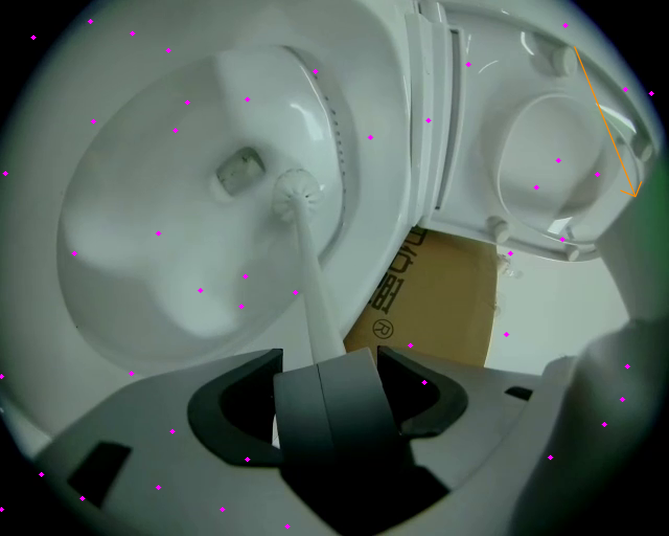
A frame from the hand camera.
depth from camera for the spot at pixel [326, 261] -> Depth: 260 mm.
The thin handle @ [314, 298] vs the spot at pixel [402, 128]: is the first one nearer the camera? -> yes
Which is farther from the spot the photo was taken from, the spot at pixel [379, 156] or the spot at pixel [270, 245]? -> The spot at pixel [270, 245] is further away.
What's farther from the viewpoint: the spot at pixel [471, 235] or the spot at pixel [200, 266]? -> Looks like the spot at pixel [471, 235].
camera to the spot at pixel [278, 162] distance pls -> Maybe 257 mm.
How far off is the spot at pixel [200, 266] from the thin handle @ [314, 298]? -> Around 216 mm.
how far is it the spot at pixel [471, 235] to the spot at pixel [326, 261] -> Around 312 mm.
